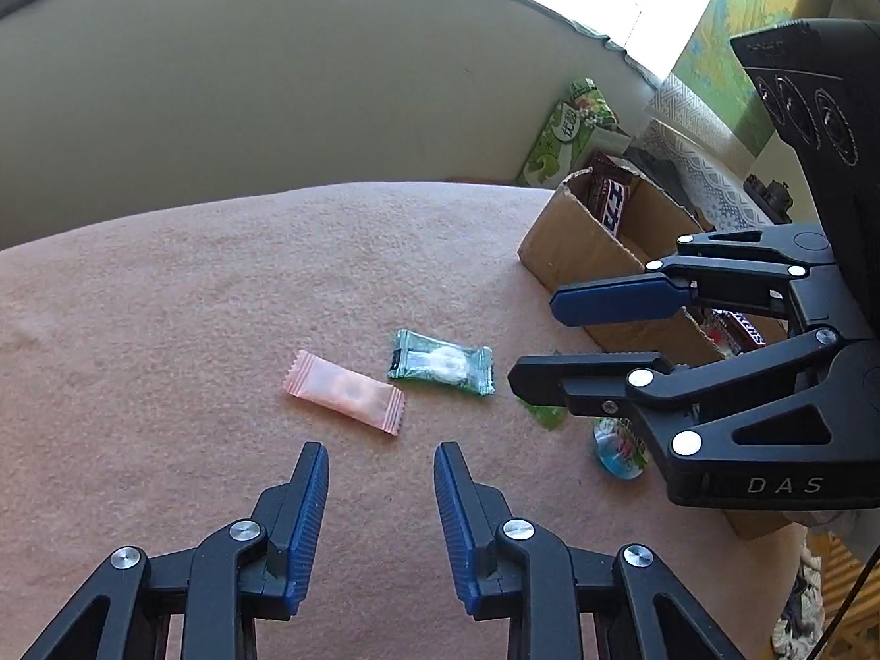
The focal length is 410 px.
If this photo were placed immediately to the left of another photo, would the round jelly cup be closer to the join than to this photo's outer edge?
1: no 2: yes
Answer: 2
From which side should air be blown at the round jelly cup to move it away from the photo's middle, right or left?
1: right 2: left
Answer: 2
